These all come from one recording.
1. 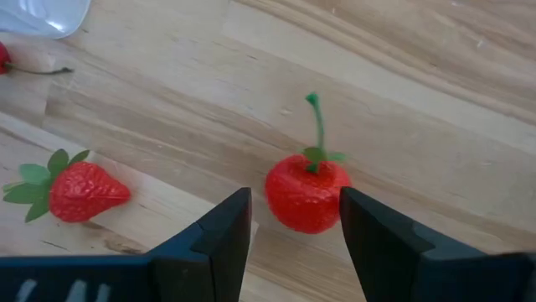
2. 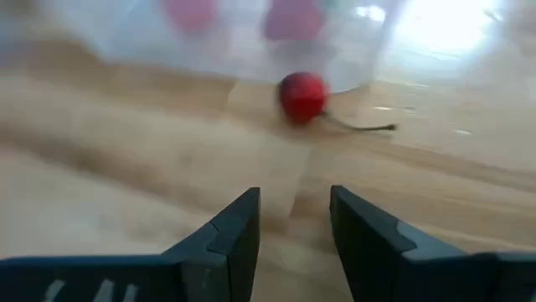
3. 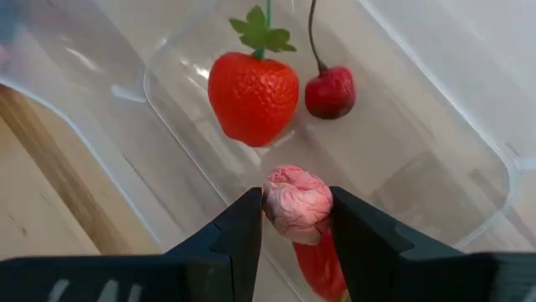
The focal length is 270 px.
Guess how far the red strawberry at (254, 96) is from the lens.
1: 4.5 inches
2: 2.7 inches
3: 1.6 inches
1
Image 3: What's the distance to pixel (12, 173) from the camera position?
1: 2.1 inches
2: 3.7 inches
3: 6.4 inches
3
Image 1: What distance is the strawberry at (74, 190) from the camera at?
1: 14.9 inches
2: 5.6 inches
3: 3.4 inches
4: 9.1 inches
2
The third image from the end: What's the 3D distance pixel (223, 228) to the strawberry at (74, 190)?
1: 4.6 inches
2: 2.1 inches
1
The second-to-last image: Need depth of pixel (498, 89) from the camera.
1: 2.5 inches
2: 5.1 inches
2
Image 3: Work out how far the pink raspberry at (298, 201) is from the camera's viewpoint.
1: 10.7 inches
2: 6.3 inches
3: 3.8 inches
3
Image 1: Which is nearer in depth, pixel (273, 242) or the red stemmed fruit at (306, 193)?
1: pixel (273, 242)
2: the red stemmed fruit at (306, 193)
2
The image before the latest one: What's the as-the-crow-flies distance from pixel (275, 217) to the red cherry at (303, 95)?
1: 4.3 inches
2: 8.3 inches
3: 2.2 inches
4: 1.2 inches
3
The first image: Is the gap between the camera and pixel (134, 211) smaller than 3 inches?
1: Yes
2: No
2
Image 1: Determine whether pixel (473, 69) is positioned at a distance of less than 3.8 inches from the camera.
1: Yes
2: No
2
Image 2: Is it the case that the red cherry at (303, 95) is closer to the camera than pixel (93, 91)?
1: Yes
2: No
1
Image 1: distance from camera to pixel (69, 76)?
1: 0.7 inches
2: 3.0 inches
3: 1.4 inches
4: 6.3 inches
4
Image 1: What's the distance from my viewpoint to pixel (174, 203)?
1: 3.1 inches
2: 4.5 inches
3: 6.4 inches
3
